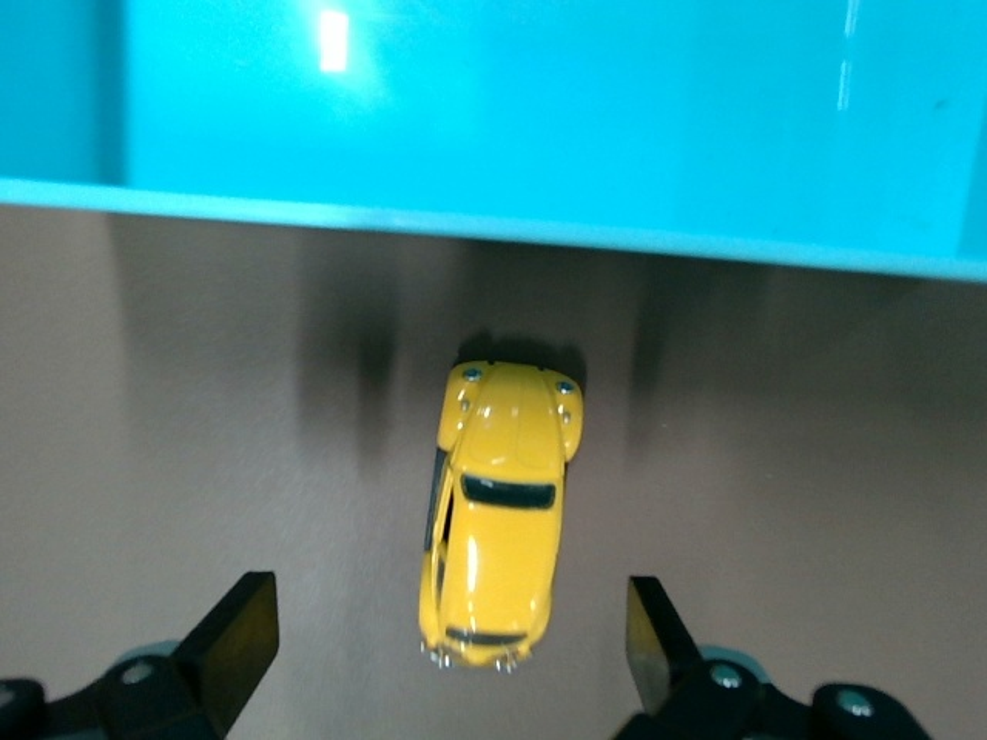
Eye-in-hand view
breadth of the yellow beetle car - 4 centimeters
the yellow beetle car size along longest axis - 9 centimeters
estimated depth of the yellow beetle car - 17 centimeters
